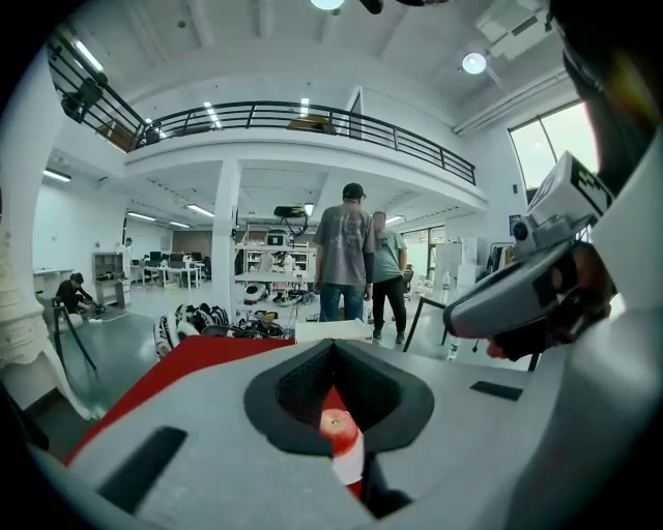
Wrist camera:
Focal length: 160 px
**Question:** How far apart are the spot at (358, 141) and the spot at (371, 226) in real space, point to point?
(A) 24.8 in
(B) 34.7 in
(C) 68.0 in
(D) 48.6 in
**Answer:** (C)

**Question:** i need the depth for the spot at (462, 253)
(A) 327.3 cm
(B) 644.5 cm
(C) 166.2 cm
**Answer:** (A)

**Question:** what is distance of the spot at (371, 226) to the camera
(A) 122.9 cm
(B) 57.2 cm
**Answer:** (A)

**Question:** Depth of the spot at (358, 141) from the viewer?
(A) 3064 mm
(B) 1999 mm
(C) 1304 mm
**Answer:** (B)

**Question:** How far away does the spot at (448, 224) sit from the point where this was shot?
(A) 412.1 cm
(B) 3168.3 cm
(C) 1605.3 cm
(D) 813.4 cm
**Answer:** (A)

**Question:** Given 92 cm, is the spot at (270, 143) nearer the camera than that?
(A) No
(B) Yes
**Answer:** (A)

